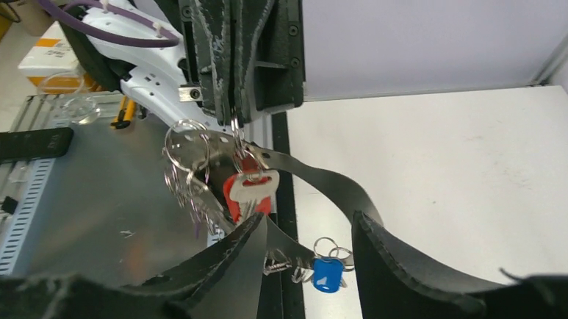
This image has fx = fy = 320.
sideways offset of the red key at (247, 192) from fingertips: 1 in to the left.
